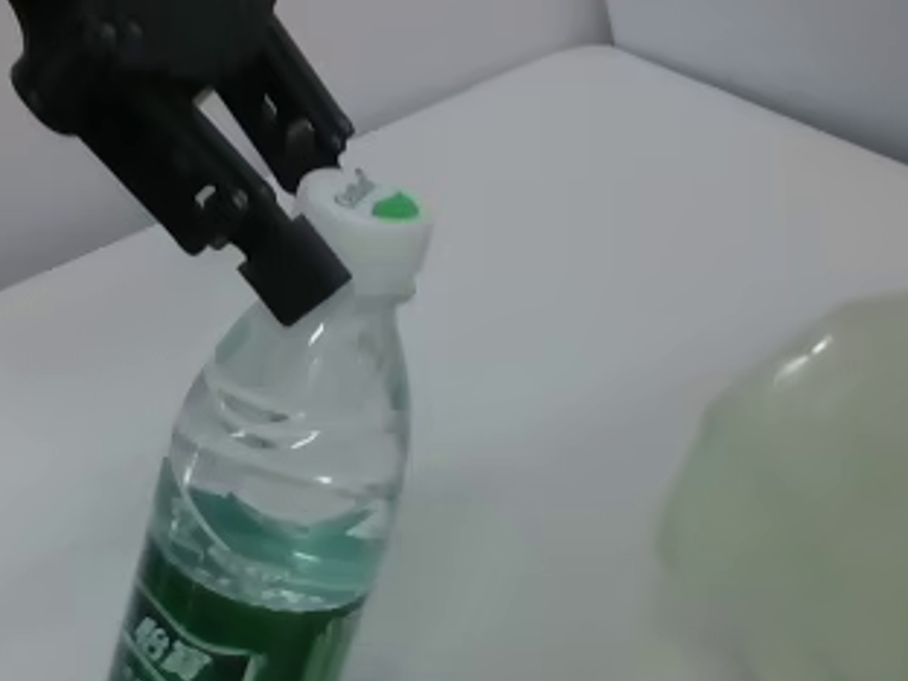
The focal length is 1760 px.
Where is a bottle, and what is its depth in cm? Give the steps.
Location: (286, 452)
Endpoints: (158, 478), (386, 548)
Size in the image = sqrt((386 - 158)^2 + (548 - 478)^2) = 239 px
True size: about 5.6 cm
Distance = focal length * true size / size in the image = 1760 * 5.6 / 239 = 41.2 cm
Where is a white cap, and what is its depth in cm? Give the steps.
Location: (371, 225)
Endpoints: (331, 168), (414, 280)
Size in the image = sqrt((414 - 331)^2 + (280 - 168)^2) = 139 px
True size: about 3.1 cm
Distance = focal length * true size / size in the image = 1760 * 3.1 / 139 = 39.3 cm
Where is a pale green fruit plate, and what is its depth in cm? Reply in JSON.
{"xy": [857, 478], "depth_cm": 50.1}
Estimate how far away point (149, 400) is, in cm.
71.1
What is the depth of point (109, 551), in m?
0.624
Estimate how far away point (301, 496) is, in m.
0.401
